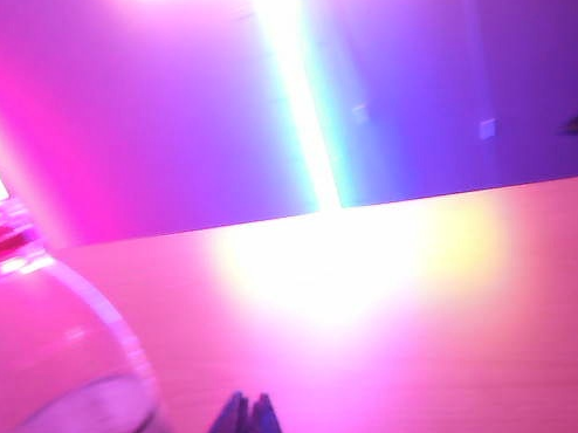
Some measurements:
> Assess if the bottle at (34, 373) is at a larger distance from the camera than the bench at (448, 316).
no
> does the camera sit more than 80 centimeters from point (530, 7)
yes
